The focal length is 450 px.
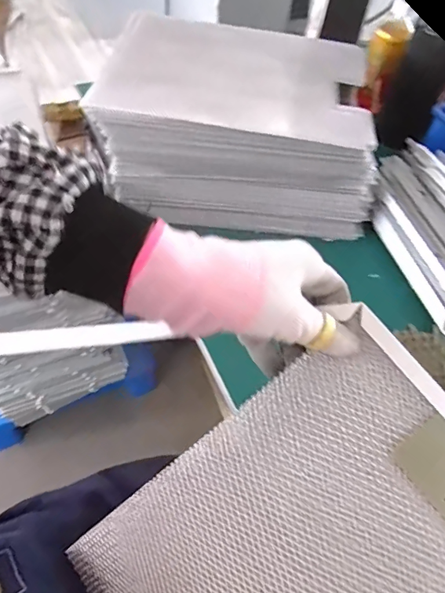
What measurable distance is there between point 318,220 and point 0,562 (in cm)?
53.1

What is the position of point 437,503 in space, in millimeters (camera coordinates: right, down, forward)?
(136, 132, 287)

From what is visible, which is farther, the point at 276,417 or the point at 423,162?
the point at 423,162

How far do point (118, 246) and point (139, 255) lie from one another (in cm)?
3.4

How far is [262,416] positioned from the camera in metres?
0.311

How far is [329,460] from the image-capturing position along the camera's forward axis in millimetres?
302

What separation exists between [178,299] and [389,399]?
158 mm

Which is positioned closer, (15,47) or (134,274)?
(134,274)

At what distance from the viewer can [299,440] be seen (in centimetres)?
30.7

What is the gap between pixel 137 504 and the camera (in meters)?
0.342

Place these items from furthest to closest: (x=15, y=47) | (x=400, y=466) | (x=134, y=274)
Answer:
1. (x=15, y=47)
2. (x=400, y=466)
3. (x=134, y=274)

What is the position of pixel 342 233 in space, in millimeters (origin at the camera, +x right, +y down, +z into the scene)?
(169, -89, 639)

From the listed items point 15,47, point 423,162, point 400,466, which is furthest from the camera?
point 15,47

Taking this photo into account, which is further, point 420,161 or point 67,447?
point 67,447

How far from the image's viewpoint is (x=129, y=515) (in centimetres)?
34.8

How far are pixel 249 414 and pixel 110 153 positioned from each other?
39.3 centimetres

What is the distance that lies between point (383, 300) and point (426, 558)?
1.162 ft

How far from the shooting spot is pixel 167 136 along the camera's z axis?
553 mm

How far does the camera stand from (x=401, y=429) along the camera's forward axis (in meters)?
0.292

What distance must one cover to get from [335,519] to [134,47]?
1.993 feet

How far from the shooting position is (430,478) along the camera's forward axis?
288 mm

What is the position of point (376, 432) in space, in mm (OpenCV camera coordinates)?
(101, 89, 296)

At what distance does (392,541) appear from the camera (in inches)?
11.56
